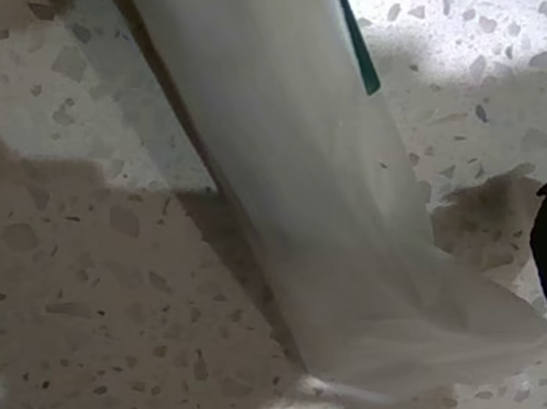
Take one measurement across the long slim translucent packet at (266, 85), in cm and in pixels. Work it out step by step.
True size ≈ 2.7 cm
Edges: (192, 124), (362, 36)
Size in pixels = sqrt((362 - 192)^2 + (124 - 36)^2) = 191 px
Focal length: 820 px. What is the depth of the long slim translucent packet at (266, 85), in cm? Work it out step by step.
Depth = focal length * true size / size in pixels = 820 * 2.7 / 191 = 11.6 cm
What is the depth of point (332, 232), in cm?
12.8
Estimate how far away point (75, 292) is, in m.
0.144
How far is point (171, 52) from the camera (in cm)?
11.9
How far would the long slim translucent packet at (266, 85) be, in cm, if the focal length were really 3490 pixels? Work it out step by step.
Depth = focal length * true size / size in pixels = 3490 * 2.7 / 191 = 49.3 cm
